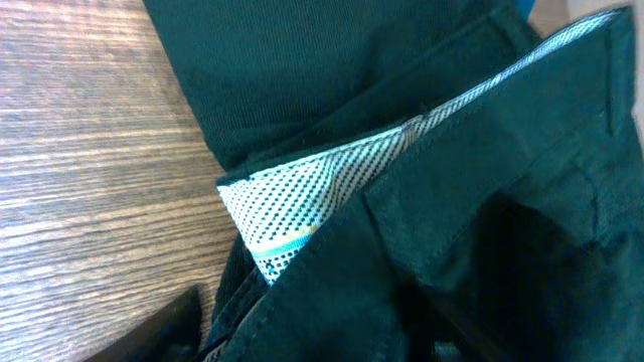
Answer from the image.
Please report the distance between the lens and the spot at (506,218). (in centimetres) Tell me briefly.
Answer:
The z-distance from the camera to the spot at (506,218) is 16.6 centimetres.
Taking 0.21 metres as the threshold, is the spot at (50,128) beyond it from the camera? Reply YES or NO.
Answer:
NO
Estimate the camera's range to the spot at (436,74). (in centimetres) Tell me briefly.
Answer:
Looking through the camera, the spot at (436,74) is about 17.8 centimetres away.
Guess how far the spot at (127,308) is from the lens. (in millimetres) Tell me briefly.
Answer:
Measured from the camera, the spot at (127,308) is 117 millimetres away.
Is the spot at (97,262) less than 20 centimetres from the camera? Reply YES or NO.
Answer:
YES
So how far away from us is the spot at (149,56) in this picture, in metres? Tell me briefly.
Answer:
Seen from the camera, the spot at (149,56) lies at a depth of 0.124 metres.
